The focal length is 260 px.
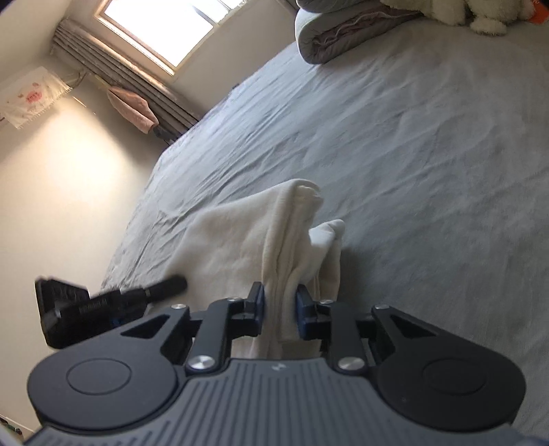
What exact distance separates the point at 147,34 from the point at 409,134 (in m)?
2.898

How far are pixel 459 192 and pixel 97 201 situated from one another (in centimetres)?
230.4

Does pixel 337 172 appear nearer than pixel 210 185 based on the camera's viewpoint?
Yes

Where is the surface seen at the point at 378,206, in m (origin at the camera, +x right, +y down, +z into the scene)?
(0.100, -0.021, 0.235)

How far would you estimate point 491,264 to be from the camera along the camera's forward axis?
0.427 feet

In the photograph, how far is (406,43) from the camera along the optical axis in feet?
1.131

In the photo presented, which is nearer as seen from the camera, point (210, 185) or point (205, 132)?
point (210, 185)

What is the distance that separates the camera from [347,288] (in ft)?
0.690

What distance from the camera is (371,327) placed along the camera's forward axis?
80 millimetres

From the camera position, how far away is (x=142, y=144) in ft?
7.638

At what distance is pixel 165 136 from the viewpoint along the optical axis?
2.435 m

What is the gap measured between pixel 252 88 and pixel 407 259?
3.459ft

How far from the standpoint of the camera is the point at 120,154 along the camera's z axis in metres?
2.094

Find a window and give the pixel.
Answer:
[161,27]

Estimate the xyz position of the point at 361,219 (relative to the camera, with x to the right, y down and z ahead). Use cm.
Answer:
(8.4, -0.9, 24.2)

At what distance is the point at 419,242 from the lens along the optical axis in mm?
184

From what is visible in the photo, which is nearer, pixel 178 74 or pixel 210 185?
pixel 210 185

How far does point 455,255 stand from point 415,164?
4.45 inches
